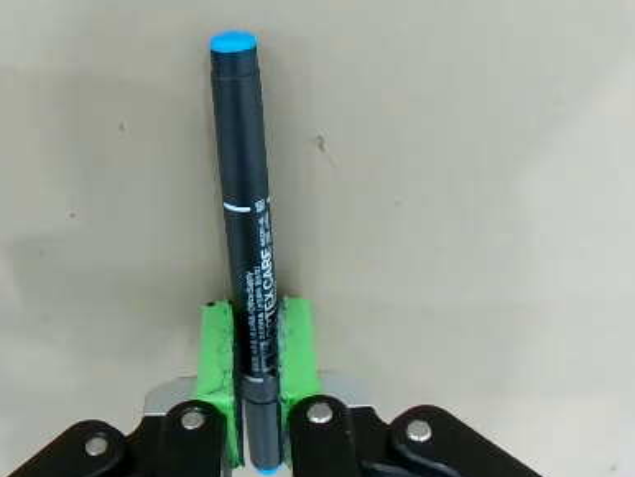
If you measured from the camera, would the surface at column 333, row 254 or the surface at column 53, row 2 be closer?
The surface at column 53, row 2.

the surface at column 477, row 193 further than 3.7 inches from cam
Yes or no?
Yes.

Checking: how far is the black pen at column 247, row 231 from my camera right now?
Approx. 5.0 inches.

Say which is nearer to the lens: the surface at column 351, row 436 or the surface at column 203, row 310.
The surface at column 351, row 436.

Tell me if the surface at column 532, row 41 is beyond 10 inches from the camera. Yes or no?
No.

Camera-to-surface at column 99, row 458 range?
Approx. 3.6 inches.

